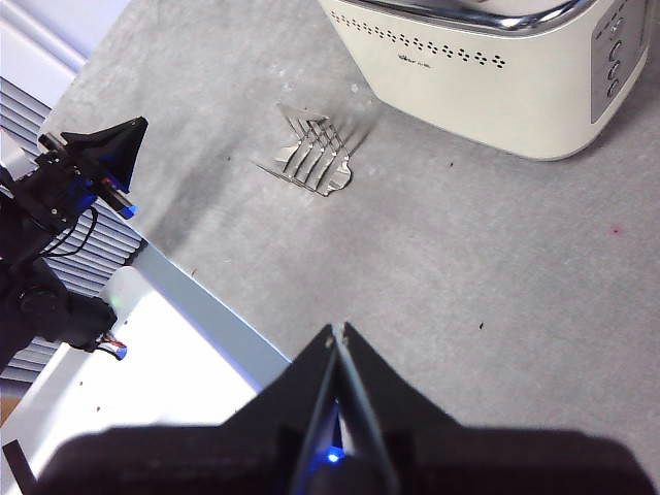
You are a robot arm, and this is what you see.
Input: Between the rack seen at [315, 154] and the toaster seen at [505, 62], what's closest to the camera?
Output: The toaster is closer.
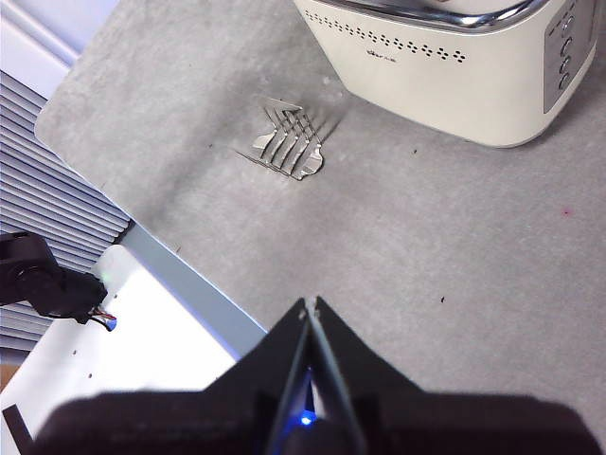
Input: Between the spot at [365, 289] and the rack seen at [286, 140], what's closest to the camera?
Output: The spot at [365, 289] is closer.
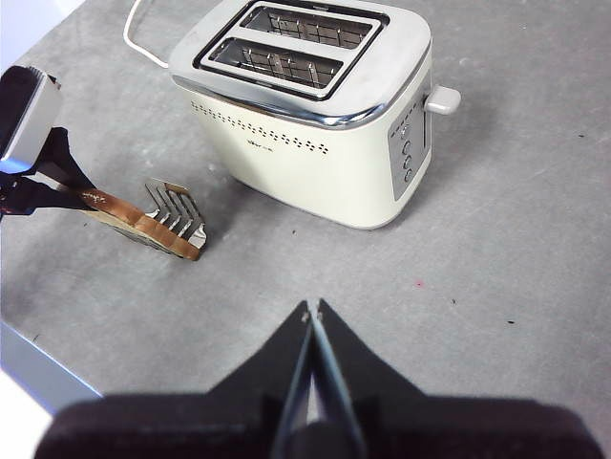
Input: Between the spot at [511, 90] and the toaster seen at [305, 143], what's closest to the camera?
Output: The toaster seen at [305, 143] is closer.
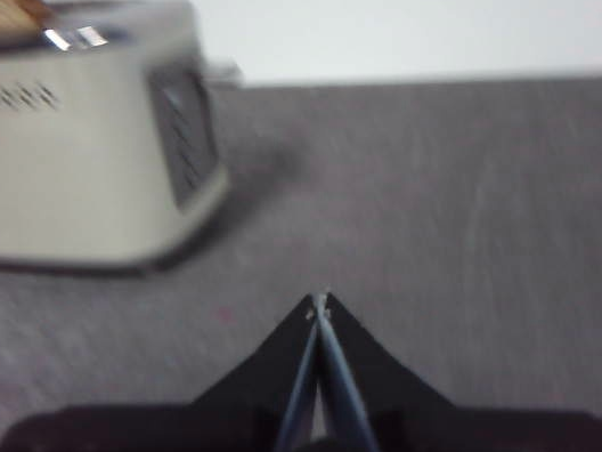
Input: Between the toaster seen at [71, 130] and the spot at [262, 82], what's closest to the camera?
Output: The toaster seen at [71, 130] is closer.
